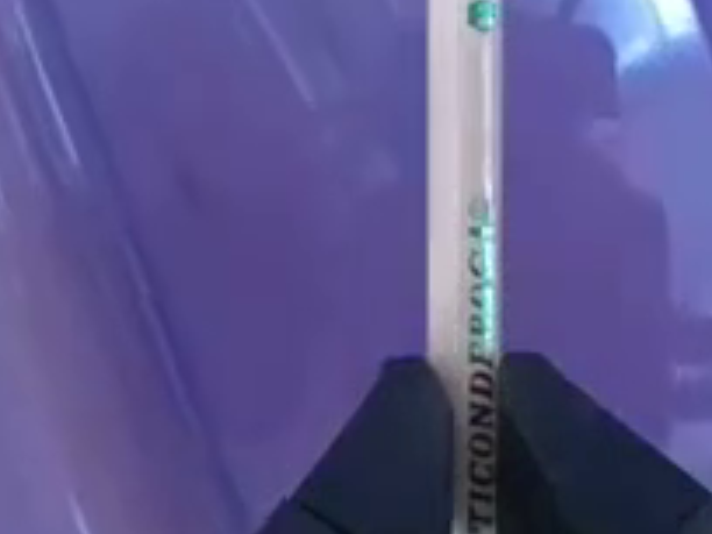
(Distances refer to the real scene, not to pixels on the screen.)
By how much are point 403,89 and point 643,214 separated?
36 millimetres

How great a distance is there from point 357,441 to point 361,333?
0.236 feet

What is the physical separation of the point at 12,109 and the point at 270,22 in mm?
39

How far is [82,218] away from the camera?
0.527 feet

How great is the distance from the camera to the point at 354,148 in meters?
0.15

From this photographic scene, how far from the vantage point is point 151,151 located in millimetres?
158

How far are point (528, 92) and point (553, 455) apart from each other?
77mm

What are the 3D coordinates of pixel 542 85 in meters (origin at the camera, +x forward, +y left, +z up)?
(0.149, -0.025, 0.024)

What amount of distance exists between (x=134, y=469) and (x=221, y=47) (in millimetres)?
61

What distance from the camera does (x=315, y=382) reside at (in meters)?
0.16

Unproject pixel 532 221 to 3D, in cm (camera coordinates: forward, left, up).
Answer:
(15.2, -2.3, 0.6)

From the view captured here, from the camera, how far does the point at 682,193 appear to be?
0.15 meters

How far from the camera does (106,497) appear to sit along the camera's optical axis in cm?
16.4

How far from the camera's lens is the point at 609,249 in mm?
151

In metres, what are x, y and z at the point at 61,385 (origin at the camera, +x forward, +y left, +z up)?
(0.164, 0.043, -0.017)

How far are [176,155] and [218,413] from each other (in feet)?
0.12

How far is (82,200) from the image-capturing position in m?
0.16

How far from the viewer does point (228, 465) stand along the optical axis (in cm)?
16.2
